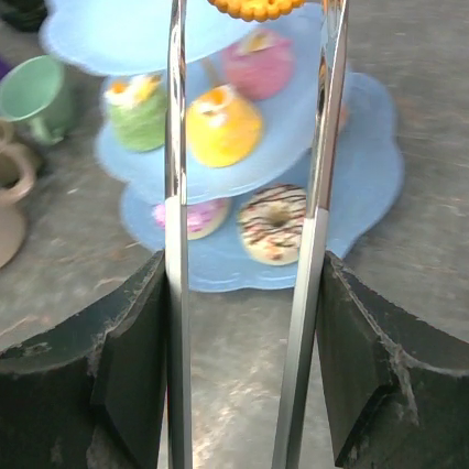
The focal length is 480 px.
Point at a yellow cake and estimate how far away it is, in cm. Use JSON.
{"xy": [222, 119], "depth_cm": 31.6}
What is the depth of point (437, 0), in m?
0.491
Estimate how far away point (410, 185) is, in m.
0.401
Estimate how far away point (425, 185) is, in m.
0.397
